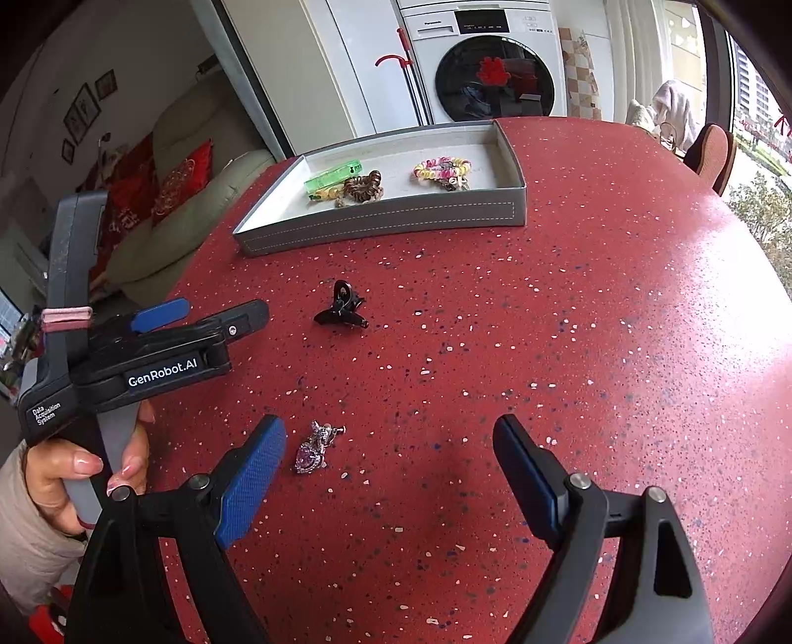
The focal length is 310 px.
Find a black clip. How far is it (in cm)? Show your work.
Pixel: (345, 298)
Opposite edges: (340, 323), (344, 281)
Apparent size = √((344 − 340)² + (323 − 281)²) = 42 px
True size ≈ 2.9 cm
Distance from the camera = focal length × true size ÷ apparent size = 310 × 2.9 ÷ 42 = 21.4 cm
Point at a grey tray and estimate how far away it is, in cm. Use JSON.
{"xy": [419, 204], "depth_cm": 22.6}
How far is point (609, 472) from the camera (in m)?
0.110
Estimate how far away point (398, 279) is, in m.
0.224
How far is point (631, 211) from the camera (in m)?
0.201
